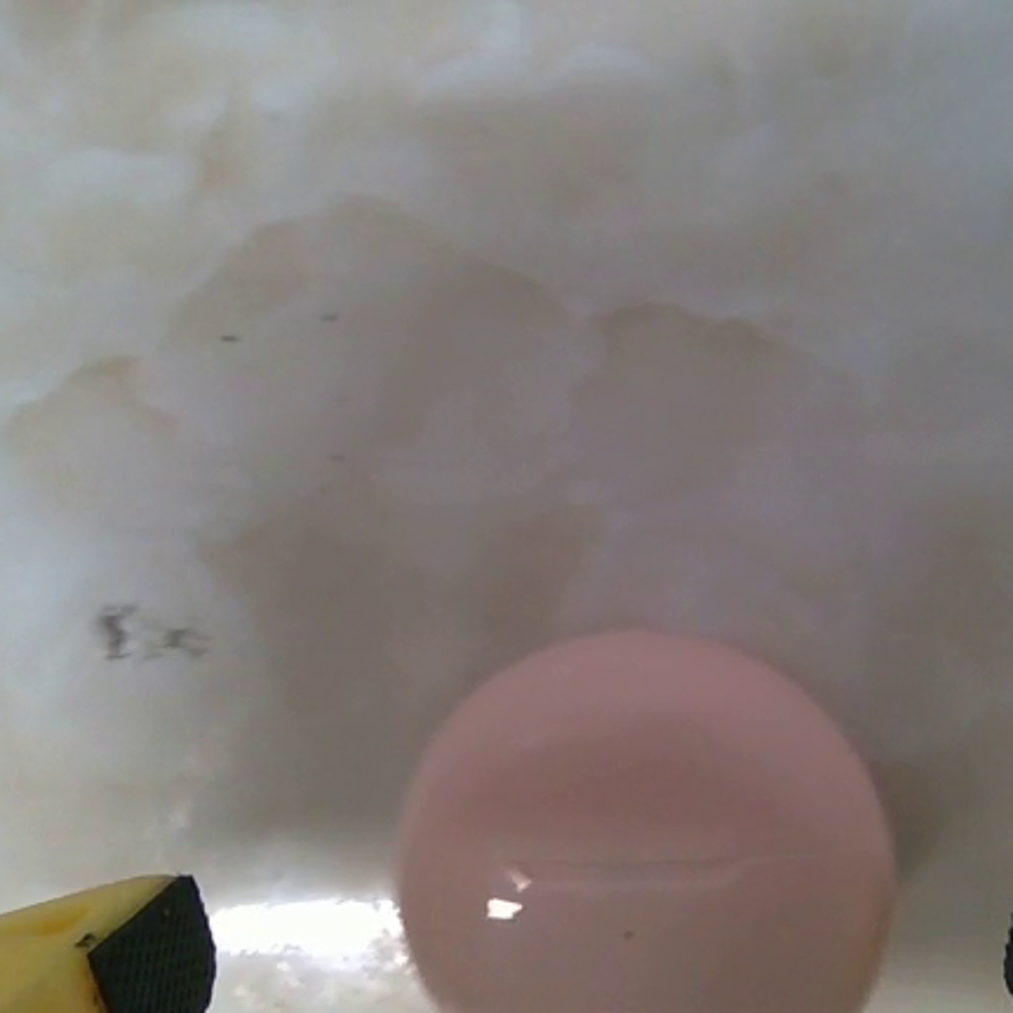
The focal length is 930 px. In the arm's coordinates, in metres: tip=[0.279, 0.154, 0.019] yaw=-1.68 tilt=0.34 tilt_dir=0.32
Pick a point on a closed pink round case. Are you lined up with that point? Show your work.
Closed pink round case: at (647, 870)
Spot straight below the gripper: (613, 923)
Error right in the image ≈ 0.003 m
Error up in the image ≈ 0.007 m
Image right, in the arm's axes = (cos(yaw), sin(yaw)) = (cos(-1.68), sin(-1.68)) = (-0.109, -0.994)
Image up, in the arm's axes = (-sin(yaw), cos(yaw)) = (0.994, -0.109)
Move = error right × image right + error up × image up = 0.003 × (-0.109, -0.994) + 0.007 × (0.994, -0.109) = (0.007, -0.004) m
New position = tip + move = (0.279, 0.154) + (0.007, -0.004) = (0.286, 0.150) m
Length of the move = √(0.007² + (-0.004)²) = 0.008 m
Lined up (within 0.02 m)? 0.008 < 0.02, so yes
